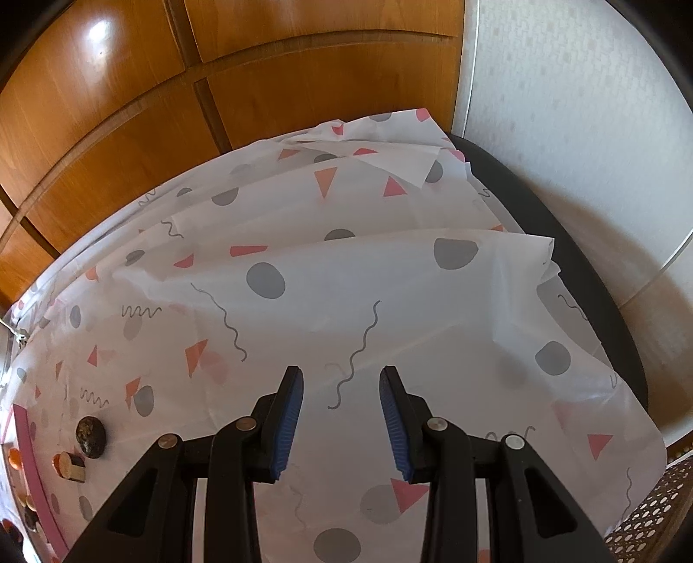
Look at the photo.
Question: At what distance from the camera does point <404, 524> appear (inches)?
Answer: around 5.1 inches

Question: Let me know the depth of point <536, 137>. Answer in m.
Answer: around 0.243 meters

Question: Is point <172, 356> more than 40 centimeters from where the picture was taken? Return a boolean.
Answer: false

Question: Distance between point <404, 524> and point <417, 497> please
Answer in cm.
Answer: around 2.2 centimeters

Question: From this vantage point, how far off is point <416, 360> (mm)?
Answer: around 183 millimeters

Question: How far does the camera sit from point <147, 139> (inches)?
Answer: around 9.3 inches

